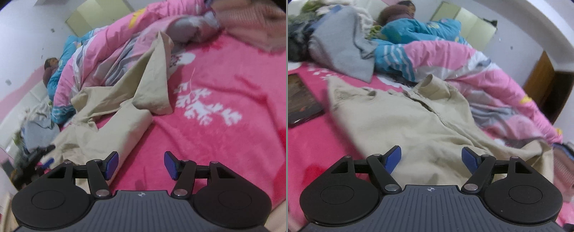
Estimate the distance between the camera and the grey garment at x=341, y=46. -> About 286 mm
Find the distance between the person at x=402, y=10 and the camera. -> About 778 mm
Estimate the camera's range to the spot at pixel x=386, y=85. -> About 398 mm
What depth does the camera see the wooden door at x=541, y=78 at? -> About 1771 mm
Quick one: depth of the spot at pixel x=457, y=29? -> About 709 mm
